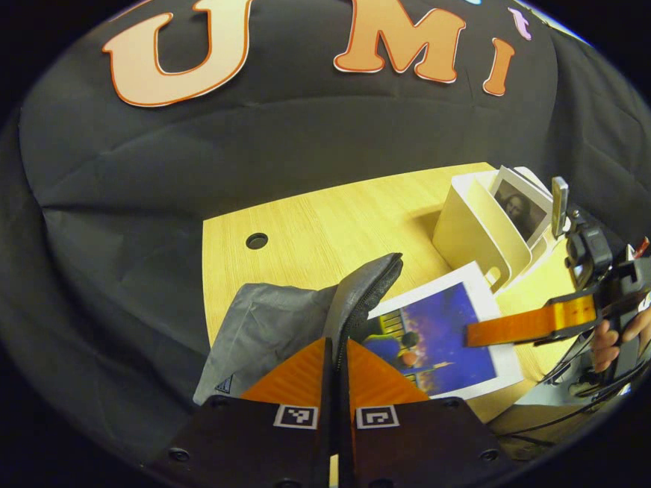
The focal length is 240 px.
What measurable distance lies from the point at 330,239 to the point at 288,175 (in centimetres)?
23.6

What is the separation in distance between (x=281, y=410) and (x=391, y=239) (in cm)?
55.5

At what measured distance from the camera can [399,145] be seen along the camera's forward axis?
66.7cm

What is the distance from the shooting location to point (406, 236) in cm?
58.6

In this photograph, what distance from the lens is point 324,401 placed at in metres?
0.076

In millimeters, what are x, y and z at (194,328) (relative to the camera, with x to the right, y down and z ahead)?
(-345, 251, 524)

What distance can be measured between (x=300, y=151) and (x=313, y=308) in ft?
1.426

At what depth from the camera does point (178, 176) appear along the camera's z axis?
486 millimetres

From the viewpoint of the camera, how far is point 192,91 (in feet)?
1.071

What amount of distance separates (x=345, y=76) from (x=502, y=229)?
1.700 feet

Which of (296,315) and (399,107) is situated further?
(399,107)

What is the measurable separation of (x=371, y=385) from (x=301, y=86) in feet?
1.856

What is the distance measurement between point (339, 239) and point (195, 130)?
0.453 m

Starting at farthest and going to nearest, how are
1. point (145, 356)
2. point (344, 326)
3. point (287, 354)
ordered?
point (145, 356), point (287, 354), point (344, 326)

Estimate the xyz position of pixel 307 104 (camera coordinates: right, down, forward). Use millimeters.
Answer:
(-43, -361, 457)

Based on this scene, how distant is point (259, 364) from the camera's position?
1.138 ft

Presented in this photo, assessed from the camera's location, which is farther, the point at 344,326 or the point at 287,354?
the point at 287,354

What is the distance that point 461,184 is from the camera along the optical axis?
463 mm

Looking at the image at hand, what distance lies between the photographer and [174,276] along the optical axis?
0.610 meters

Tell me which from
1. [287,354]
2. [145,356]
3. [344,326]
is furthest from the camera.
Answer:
[145,356]

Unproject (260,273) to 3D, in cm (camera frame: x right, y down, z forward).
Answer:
(-14.7, 7.6, 52.5)

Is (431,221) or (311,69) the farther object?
(431,221)

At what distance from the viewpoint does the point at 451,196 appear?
454 mm
